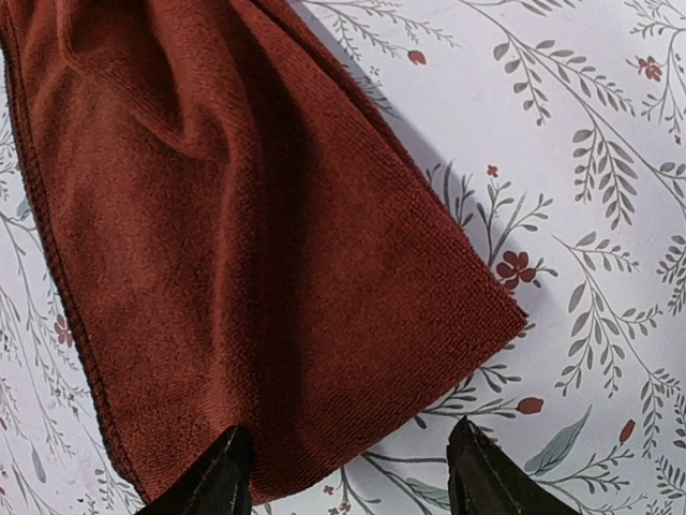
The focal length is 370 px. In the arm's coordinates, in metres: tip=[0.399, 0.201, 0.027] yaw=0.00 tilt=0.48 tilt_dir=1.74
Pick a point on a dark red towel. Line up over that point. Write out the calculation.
Dark red towel: pixel (263, 270)
Where the gripper would land: (350, 437)
Error right in the picture ≈ -0.024 m
Error up in the picture ≈ 0.048 m
Picture right, in the arm's axes = (cos(yaw), sin(yaw)) = (cos(0.00), sin(0.00)) = (1.000, 0.000)
Picture up, in the arm's axes = (-sin(yaw), cos(yaw)) = (0.000, 1.000)
Move = error right × picture right + error up × picture up = -0.024 × (1.000, 0.000) + 0.048 × (0.000, 1.000) = (-0.024, 0.048) m
New position = tip + move = (0.399, 0.201) + (-0.024, 0.048) = (0.375, 0.249) m
Length of the move = √((-0.024)² + 0.048²) = 0.054 m
Lined up before the move (within 0.02 m)? 0.054 ≥ 0.02, so no
